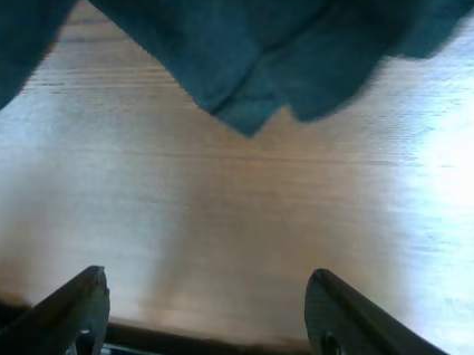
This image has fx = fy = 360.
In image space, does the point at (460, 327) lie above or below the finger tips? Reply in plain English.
In the photo, the point at (460, 327) is below the finger tips.
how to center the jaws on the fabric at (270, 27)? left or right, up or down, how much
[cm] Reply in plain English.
I'd say 2.5 cm right and 5.7 cm up.
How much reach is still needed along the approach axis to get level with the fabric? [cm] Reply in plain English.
Around 8.2 cm to go.
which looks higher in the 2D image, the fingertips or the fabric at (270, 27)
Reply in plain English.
The fabric at (270, 27) is higher in the 2D image.
